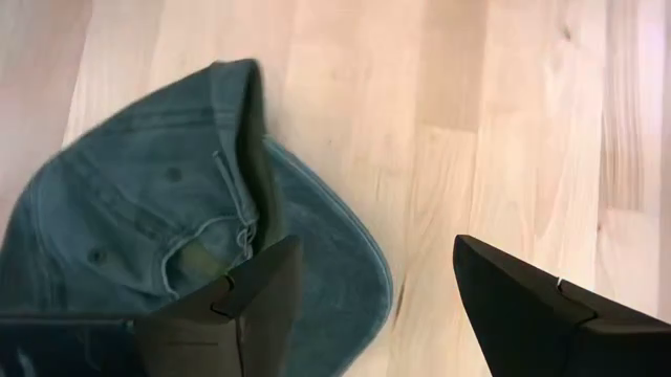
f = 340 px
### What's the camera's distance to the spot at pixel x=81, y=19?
Maybe 9.3 inches.

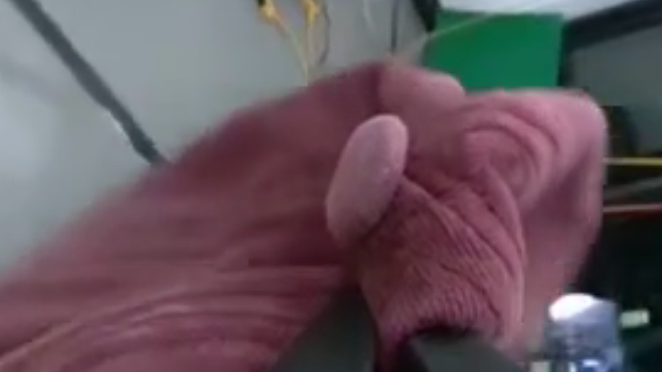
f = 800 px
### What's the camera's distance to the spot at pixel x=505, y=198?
Maybe 4.1 inches.

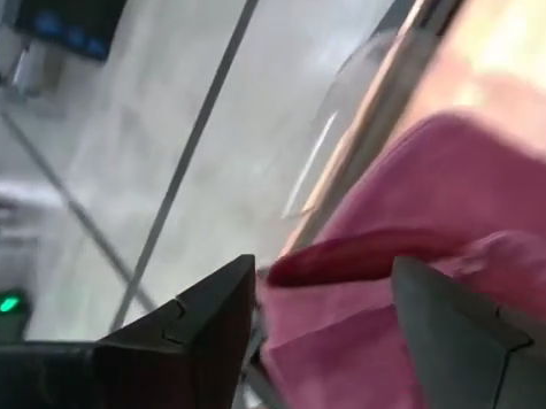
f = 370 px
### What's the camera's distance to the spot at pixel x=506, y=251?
Maybe 7.5 inches.

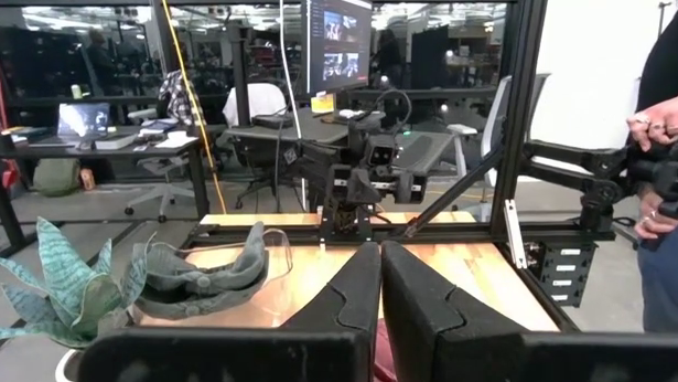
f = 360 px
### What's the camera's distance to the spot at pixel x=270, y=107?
Maybe 109.1 inches.

